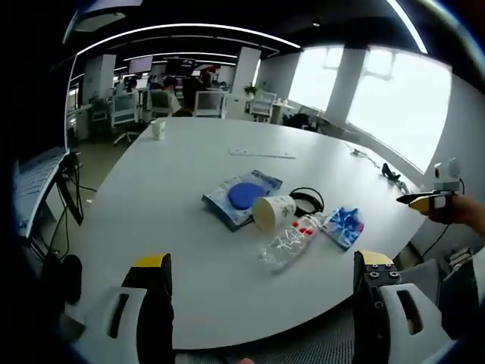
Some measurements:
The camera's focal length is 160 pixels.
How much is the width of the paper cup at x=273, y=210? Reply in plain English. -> Side to side, the width of the paper cup at x=273, y=210 is about 9.0 cm.
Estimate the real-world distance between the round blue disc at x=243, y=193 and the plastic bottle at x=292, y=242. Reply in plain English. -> The distance of the round blue disc at x=243, y=193 from the plastic bottle at x=292, y=242 is about 18.8 cm.
